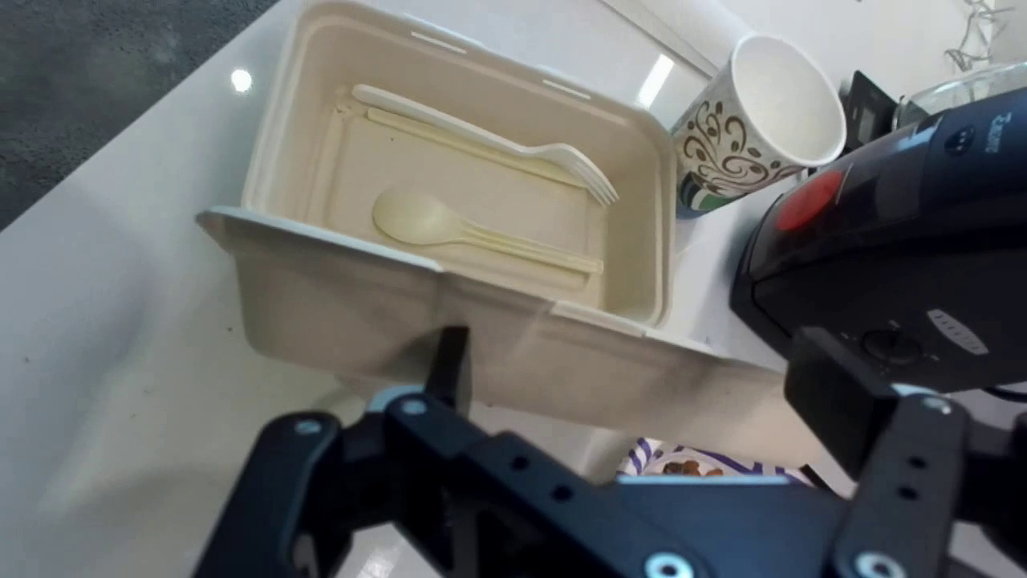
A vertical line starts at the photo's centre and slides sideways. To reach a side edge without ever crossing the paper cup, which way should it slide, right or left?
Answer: Left
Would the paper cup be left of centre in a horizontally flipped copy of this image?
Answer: Yes
